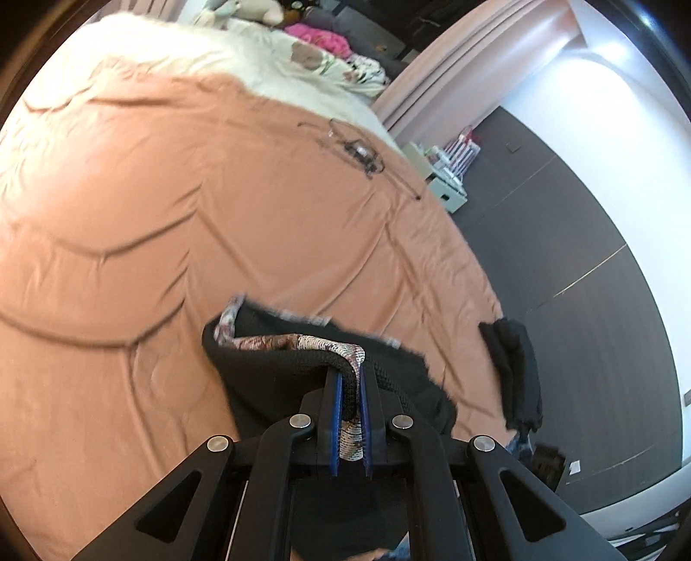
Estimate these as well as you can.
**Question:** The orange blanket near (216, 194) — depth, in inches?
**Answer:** About 13.2 in from the camera.

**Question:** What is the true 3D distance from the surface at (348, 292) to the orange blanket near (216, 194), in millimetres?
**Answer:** Approximately 236 mm.

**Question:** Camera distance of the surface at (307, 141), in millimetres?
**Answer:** Its depth is about 550 mm.

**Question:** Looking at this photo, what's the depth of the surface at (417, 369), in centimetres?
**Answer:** Looks like 31.2 cm.

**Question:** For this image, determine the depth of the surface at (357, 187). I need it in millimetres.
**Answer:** The camera is 568 mm from the surface at (357, 187).

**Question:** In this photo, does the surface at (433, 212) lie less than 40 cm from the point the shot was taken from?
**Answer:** no

